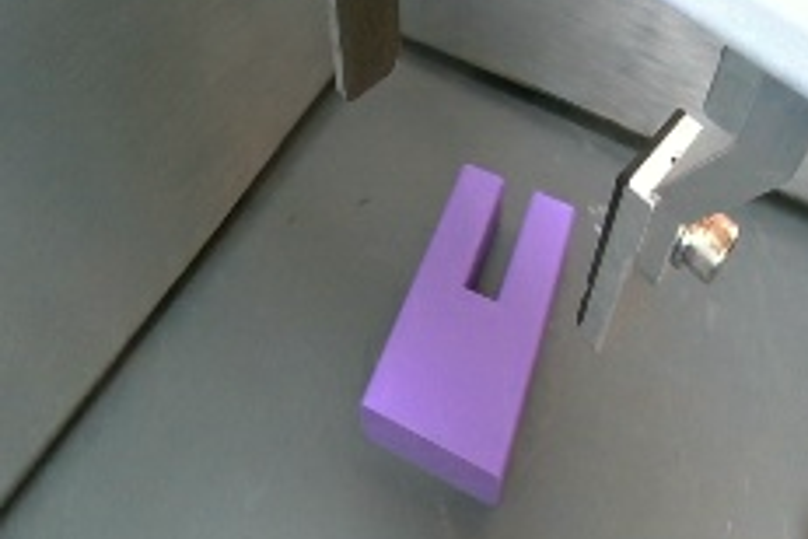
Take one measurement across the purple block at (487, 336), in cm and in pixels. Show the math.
True span ≈ 5.0 cm
Endpoints: (406, 303), (535, 356)
Span in the image = √((535 - 406)² + (356 - 303)²) = 139 px
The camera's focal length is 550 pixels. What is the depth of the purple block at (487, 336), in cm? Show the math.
Distance = focal length · true span / span in the image = 550 · 5.0 / 139 = 19.8 cm
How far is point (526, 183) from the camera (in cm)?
27.0
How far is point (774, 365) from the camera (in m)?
0.223
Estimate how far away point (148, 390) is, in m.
0.212
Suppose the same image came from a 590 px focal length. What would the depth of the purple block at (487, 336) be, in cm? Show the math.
Distance = focal length · true span / span in the image = 590 · 5.0 / 139 = 21.2 cm
